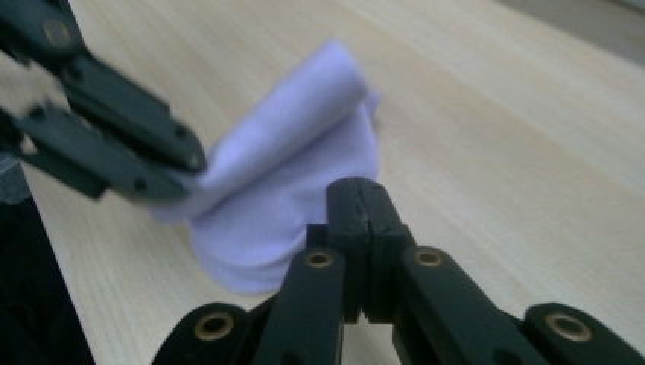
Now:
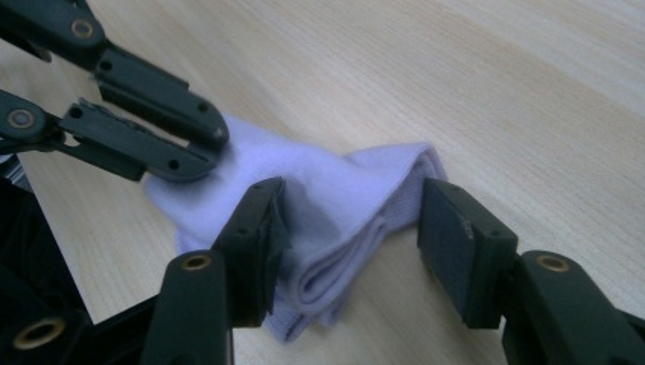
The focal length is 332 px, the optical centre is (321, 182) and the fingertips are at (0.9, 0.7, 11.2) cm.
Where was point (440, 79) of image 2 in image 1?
[432, 123]
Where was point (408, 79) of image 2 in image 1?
[404, 121]
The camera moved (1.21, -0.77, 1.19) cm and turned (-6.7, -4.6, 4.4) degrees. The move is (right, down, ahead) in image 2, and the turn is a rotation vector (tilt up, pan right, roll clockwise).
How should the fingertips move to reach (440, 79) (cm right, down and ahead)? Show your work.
Same point in image 1: (432, 123)
Lens distortion: small
With the camera's turn undone = (432, 123) rotated by (6.7, 4.6, -4.4) degrees = (460, 69)
Parallax in x = 460 - 440 = 20 px
Pixels from centre = 460 - 321 = 139 px
Depth = (focal length * move right - pixels from centre * move ahead) / parallax = (332 * 1.21 - 139 * 1.19) / 20 = (401.72 - 165.41) / 20 = 236.31 / 20 = 11.8 cm
Right of the camera = (x - centre x) * depth / focal length = (440 - 321) * 11.8 / 332 = 4.2 cm
Down from the camera = (y - centre y) * depth / focal length = (79 - 182) * 11.8 / 332 = -3.7 cm
From the fingertips = (right, down, depth) - fingertips = (4.2, -3.7, 11.8) - (0.9, 0.7, 11.2) = (3.3, -4.4, 0.6) cm
Would the fingertips close on that exact spot? no
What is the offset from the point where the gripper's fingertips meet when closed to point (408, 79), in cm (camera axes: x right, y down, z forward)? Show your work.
Same point in image 1: (404, 121)
Lens distortion: small
With the camera's turn undone = (404, 121) rotated by (6.7, 4.6, -4.4) degrees = (429, 70)
Parallax in x = 429 - 408 = 21 px
Pixels from centre = 429 - 321 = 108 px
Depth = (focal length * move right - pixels from centre * move ahead) / parallax = (332 * 1.21 - 108 * 1.19) / 21 = (401.72 - 128.52) / 21 = 273.2 / 21 = 13.0 cm
Right of the camera = (x - centre x) * depth / focal length = (408 - 321) * 13.0 / 332 = 3.4 cm
Down from the camera = (y - centre y) * depth / focal length = (79 - 182) * 13.0 / 332 = -4.0 cm
From the fingertips = (right, down, depth) - fingertips = (3.4, -4.0, 13.0) - (0.9, 0.7, 11.2) = (2.5, -4.7, 1.8) cm
Would the fingertips close on that exact spot? no
